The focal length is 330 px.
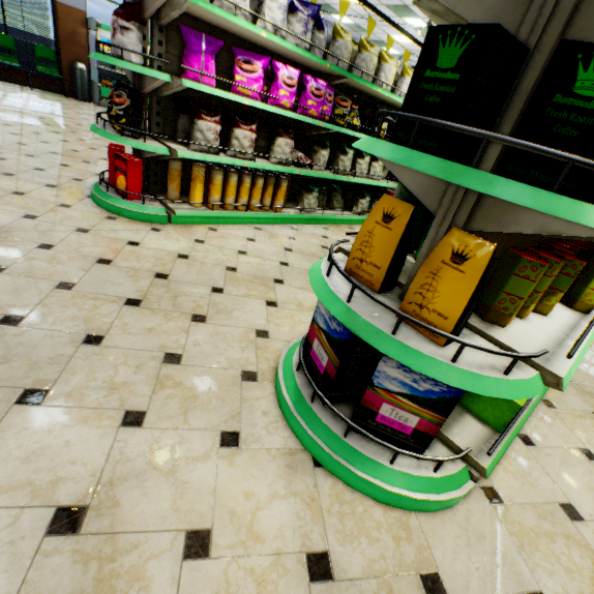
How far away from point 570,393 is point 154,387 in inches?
123

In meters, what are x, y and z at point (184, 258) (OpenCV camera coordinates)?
(-1.00, -0.34, 3.04)

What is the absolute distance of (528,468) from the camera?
5.85 feet

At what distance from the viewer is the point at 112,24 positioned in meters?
3.02

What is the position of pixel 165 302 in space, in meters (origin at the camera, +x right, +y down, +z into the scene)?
(-0.92, 0.05, 2.36)

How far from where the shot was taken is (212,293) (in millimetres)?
2626

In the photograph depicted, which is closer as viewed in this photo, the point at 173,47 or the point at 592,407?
the point at 592,407

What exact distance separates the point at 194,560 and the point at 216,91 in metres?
3.62

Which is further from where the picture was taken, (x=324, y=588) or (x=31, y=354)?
(x=31, y=354)

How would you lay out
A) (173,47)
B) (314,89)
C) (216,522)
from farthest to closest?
(314,89) > (173,47) > (216,522)

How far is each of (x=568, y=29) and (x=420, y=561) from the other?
6.23 feet

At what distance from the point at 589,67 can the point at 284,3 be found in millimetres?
3477

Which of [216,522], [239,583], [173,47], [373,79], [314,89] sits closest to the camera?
[239,583]

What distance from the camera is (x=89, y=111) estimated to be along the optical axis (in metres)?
9.20

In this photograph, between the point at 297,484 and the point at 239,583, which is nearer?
the point at 239,583

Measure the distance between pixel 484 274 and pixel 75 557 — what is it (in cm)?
162

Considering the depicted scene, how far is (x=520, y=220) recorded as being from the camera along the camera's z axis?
1164 millimetres

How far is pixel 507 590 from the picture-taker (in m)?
1.21

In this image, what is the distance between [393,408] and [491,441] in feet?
2.39

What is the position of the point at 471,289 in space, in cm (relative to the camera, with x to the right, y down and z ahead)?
(61, -3, 112)

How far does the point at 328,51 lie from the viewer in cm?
419

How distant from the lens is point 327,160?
5.12m

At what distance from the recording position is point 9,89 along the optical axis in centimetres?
891
